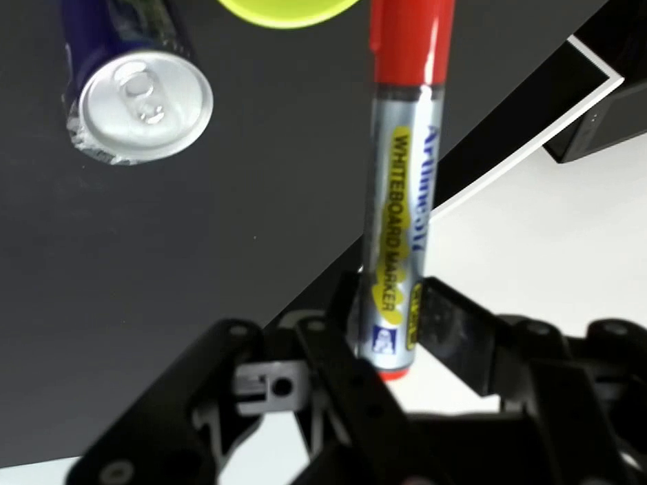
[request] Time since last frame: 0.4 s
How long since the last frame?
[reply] It has been 0.4 s since the last frame.
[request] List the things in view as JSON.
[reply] ["whiteboard marker", "drink can", "yellow-green round object", "dark grey surface", "black gripper"]
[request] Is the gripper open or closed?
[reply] The gripper is closed around an object.
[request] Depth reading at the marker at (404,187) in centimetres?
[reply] 13.4 centimeters
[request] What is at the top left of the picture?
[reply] It is a dark blue drink can with a silver end.
